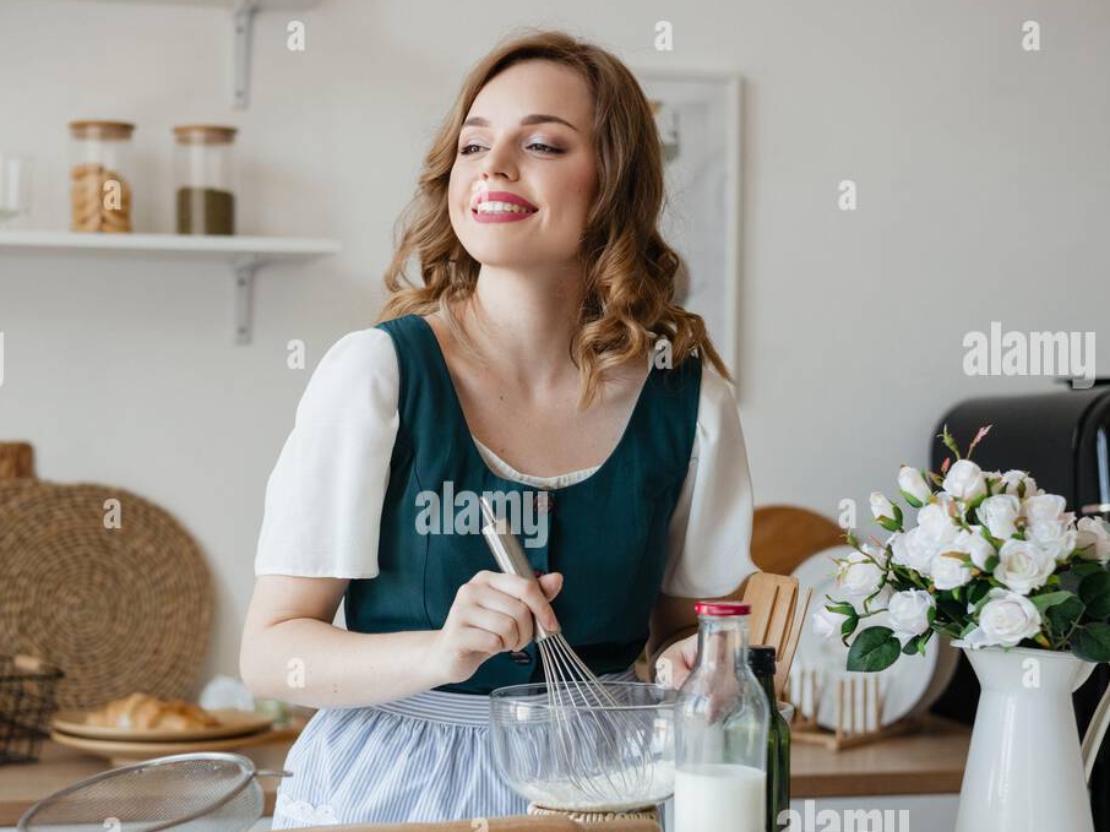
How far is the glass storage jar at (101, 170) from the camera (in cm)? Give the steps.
Opposite edges: (101, 119), (101, 233)
Actual size ≈ 17.3 cm
Apparent size = 233 − 119 = 114 px
Focal length ≈ 1610 px
Distance from the camera = focal length × actual size ÷ apparent size = 1610 × 17.3 ÷ 114 = 244.3 cm
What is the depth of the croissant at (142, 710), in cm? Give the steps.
Opposite edges: (85, 716), (217, 720)
Actual size ≈ 19.7 cm
Apparent size = √((217 − 85)² + (720 − 716)²) = 132 px
Distance from the camera = focal length × actual size ÷ apparent size = 1610 × 19.7 ÷ 132 = 240.3 cm
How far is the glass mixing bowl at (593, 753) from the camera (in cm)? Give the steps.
Opposite edges: (492, 745), (673, 745)
Actual size ≈ 13.8 cm
Apparent size = 673 − 492 = 181 px
Distance from the camera = focal length × actual size ÷ apparent size = 1610 × 13.8 ÷ 181 = 122.8 cm
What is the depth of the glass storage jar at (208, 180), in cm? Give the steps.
Opposite edges: (204, 124), (204, 235)
Actual size ≈ 17.2 cm
Apparent size = 235 − 124 = 111 px
Distance from the camera = focal length × actual size ÷ apparent size = 1610 × 17.2 ÷ 111 = 249.5 cm
